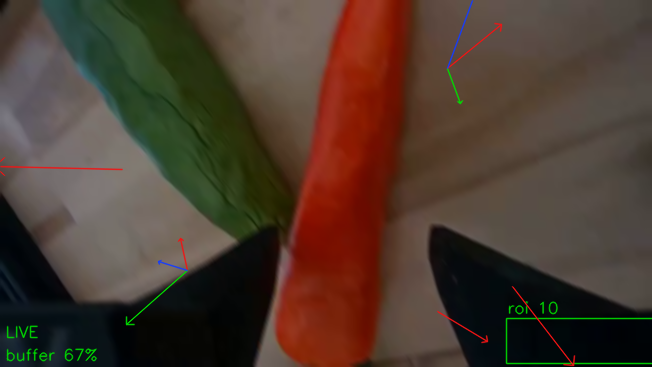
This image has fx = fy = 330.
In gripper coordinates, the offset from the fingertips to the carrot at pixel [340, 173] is 1 cm to the left, 2 cm up and 0 cm forward.
